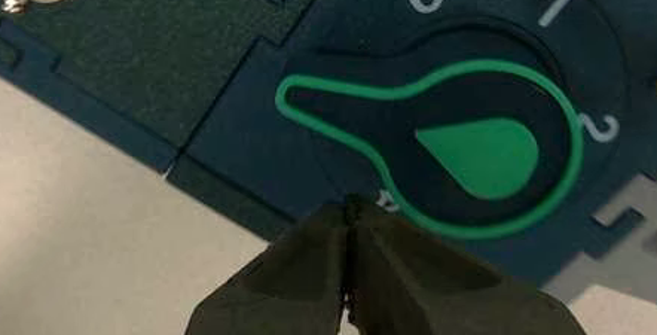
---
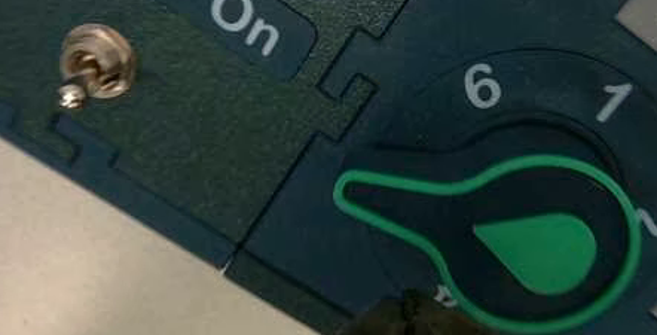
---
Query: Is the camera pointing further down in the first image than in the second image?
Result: yes
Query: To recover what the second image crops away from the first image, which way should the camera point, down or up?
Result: down
